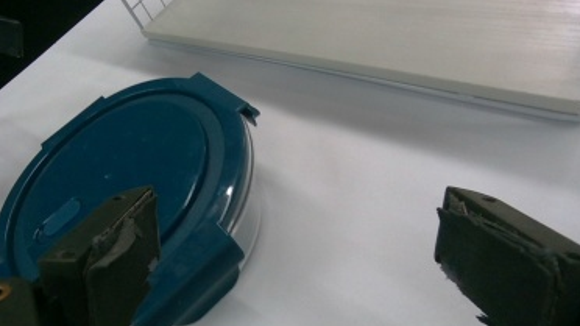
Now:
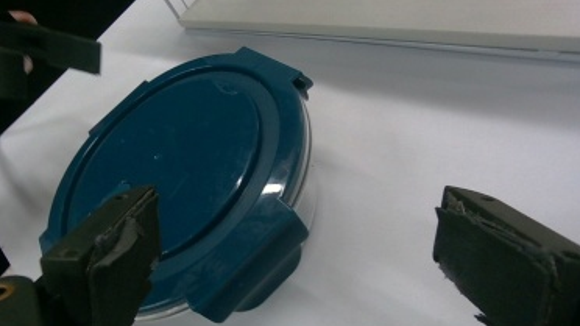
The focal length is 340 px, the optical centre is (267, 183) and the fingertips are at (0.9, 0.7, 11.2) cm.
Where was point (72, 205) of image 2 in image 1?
[19, 219]
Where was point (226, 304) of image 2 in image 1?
[166, 320]
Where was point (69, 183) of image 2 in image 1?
[17, 196]
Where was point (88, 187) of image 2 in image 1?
[34, 204]
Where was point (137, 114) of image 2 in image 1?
[91, 131]
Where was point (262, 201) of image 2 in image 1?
[203, 226]
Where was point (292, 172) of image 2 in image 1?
[232, 198]
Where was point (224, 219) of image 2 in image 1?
[169, 239]
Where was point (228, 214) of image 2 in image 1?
[172, 235]
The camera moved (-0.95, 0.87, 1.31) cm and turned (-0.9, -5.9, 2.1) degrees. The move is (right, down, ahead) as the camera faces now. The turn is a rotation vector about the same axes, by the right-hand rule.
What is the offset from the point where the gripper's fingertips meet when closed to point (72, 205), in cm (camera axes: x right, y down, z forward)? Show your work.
Match in image 1: (19, 219)
Lens distortion: small
Corrected for the turn = (19, 219) rotated by (0.9, 5.9, -2.1) degrees = (71, 219)
Parallax in y = 219 - 205 = 14 px
Pixels from centre = 219 - 183 = 36 px
Depth = (focal length * move down - pixels from centre * move ahead) / parallax = (340 * 0.87 - 36 * 1.31) / 14 = (295.8 - 47.16) / 14 = 248.64 / 14 = 17.8 cm
Right of the camera = (x - centre x) * depth / focal length = (72 - 267) * 17.8 / 340 = -10.2 cm
Down from the camera = (y - centre y) * depth / focal length = (205 - 183) * 17.8 / 340 = 1.2 cm
From the fingertips = (right, down, depth) - fingertips = (-10.2, 1.2, 17.8) - (0.9, 0.7, 11.2) = (-11.1, 0.5, 6.6) cm
Between the fingers? no
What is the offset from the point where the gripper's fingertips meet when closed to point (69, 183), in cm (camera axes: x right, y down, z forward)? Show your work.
Match in image 1: (17, 196)
Lens distortion: small
Corrected for the turn = (17, 196) rotated by (0.9, 5.9, -2.1) degrees = (68, 198)
Parallax in y = 198 - 183 = 15 px
Pixels from centre = 198 - 183 = 15 px
Depth = (focal length * move down - pixels from centre * move ahead) / parallax = (340 * 0.87 - 15 * 1.31) / 15 = (295.8 - 19.65) / 15 = 276.15 / 15 = 18.4 cm
Right of the camera = (x - centre x) * depth / focal length = (69 - 267) * 18.4 / 340 = -10.7 cm
Down from the camera = (y - centre y) * depth / focal length = (183 - 183) * 18.4 / 340 = 0.0 cm
From the fingertips = (right, down, depth) - fingertips = (-10.7, 0.0, 18.4) - (0.9, 0.7, 11.2) = (-11.6, -0.7, 7.2) cm
Between the fingers? no
